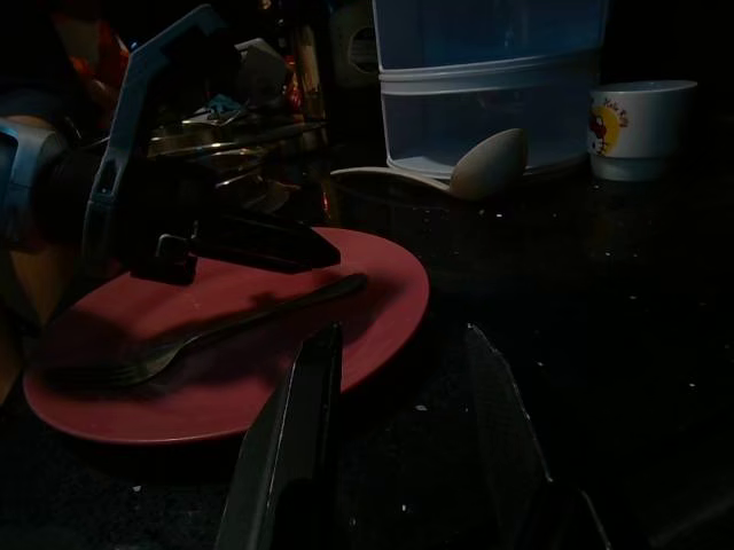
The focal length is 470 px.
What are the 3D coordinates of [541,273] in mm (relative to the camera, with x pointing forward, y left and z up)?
(302, -115, -7)

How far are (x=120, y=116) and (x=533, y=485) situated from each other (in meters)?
0.218

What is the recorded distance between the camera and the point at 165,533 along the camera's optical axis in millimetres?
160

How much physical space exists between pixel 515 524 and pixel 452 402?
13.4 centimetres

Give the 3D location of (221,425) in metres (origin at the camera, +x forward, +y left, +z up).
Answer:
(0.184, 0.056, -0.064)

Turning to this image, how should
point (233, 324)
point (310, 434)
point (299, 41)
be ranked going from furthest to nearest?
point (299, 41) → point (233, 324) → point (310, 434)

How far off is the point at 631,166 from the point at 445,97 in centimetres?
18.6

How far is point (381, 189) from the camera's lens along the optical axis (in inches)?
20.37

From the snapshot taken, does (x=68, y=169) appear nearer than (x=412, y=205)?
Yes

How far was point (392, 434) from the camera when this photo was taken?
0.191 m

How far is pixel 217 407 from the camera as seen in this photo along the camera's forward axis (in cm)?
20.9

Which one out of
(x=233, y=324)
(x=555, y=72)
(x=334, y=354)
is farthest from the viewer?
(x=555, y=72)

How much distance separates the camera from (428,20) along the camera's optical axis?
0.555 m

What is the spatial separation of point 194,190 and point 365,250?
135mm

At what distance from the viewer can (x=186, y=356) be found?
0.255m

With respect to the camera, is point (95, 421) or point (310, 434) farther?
point (95, 421)

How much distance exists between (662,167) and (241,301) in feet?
1.299

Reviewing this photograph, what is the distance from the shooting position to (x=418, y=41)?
0.552 metres

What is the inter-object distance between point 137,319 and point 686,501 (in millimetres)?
293

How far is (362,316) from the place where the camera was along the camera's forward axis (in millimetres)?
268

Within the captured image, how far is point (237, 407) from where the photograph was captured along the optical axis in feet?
0.682

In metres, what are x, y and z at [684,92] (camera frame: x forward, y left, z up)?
(0.399, -0.274, 0.146)
